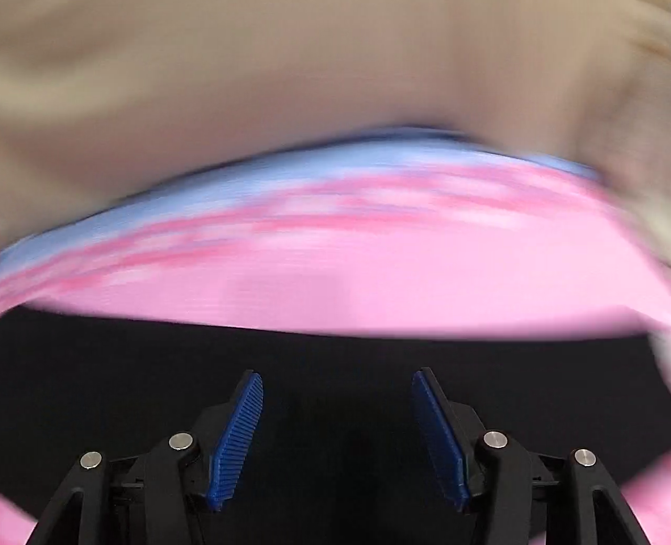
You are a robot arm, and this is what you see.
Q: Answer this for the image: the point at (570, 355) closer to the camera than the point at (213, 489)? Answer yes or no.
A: no
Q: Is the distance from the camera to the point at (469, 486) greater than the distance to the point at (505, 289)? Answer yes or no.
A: no
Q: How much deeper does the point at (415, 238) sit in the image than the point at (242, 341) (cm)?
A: 6.2
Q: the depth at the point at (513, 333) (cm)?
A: 19.8
